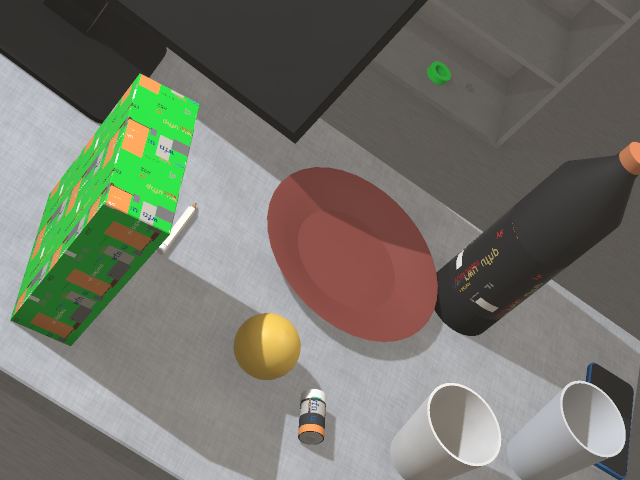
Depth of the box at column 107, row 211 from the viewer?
Roughly 4.0 ft

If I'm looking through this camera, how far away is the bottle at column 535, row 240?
Roughly 5.0 ft

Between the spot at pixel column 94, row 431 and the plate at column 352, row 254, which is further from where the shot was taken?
The plate at column 352, row 254

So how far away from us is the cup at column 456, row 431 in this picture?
Roughly 5.0 ft

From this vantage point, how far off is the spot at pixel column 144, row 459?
Roughly 4.4 ft

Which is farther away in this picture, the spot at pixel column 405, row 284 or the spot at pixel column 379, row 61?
The spot at pixel column 379, row 61

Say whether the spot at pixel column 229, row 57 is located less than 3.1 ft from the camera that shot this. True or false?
False

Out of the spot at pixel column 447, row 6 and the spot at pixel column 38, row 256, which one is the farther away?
The spot at pixel column 447, row 6

